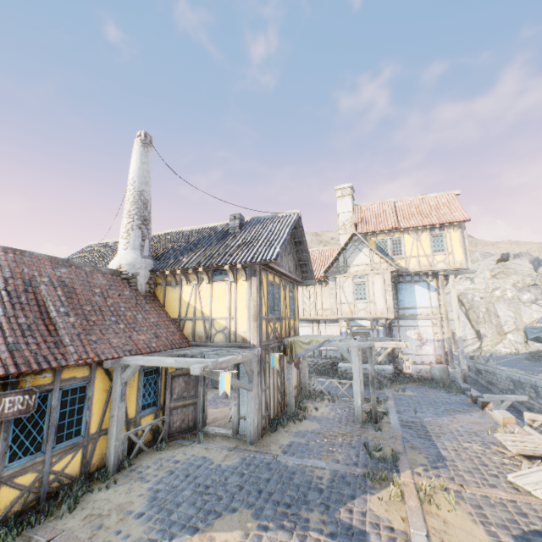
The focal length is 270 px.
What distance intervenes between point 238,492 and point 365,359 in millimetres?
13563

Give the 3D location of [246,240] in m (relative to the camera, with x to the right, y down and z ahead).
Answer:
(-1.00, -1.28, 11.22)

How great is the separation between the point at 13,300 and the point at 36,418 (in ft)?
8.92

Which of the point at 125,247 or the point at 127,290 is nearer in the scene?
the point at 127,290

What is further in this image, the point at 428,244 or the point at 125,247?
the point at 428,244

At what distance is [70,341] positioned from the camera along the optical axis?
6.38 meters

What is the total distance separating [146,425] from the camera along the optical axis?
8.12 meters

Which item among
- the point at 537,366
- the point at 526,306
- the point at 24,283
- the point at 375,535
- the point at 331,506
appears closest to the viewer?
the point at 375,535

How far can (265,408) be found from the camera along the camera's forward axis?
31.6 feet

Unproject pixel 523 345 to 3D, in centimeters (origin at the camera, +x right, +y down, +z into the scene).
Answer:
(3516, 1042, 3769)

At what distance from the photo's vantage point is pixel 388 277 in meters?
17.9

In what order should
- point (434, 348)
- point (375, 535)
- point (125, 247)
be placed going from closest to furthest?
point (375, 535) < point (125, 247) < point (434, 348)

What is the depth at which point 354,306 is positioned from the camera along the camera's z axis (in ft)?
60.6

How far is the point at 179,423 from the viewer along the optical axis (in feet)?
30.0

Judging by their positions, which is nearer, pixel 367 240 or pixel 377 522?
pixel 377 522

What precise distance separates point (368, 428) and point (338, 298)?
10047 mm

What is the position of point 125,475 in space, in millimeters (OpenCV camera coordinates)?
(-3726, 5247, 6953)

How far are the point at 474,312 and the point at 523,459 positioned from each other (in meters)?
48.0

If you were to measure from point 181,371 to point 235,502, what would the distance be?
4.51 meters

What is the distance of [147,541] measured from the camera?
191 inches

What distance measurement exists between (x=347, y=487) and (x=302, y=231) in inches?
391

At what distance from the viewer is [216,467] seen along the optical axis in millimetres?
7309

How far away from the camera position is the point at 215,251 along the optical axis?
35.6 ft
